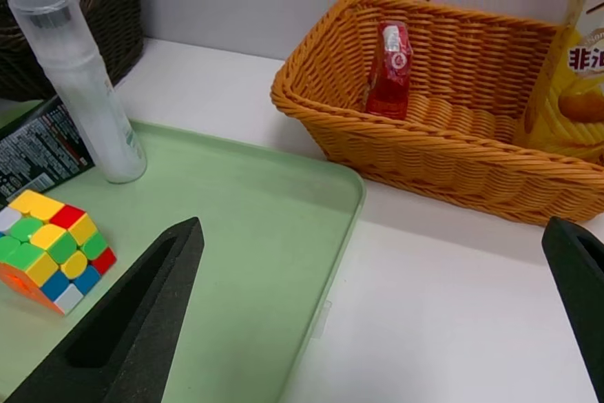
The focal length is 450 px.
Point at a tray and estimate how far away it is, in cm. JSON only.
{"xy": [275, 202], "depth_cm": 39.0}
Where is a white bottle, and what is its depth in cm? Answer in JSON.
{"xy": [51, 23], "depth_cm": 28.4}
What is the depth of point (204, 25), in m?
0.523
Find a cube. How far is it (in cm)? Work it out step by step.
Pixel: (40, 245)
Endpoints: (9, 287), (78, 209)
Apparent span = √((78 − 9)² + (287 − 209)²) = 104 px
Actual span ≈ 7.1 cm
Depth = focal length × actual span / apparent span = 450 × 7.1 / 104 = 30.7 cm
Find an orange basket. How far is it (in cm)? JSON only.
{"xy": [441, 153], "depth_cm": 31.3}
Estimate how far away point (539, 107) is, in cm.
33.3
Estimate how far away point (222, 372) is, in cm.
29.4
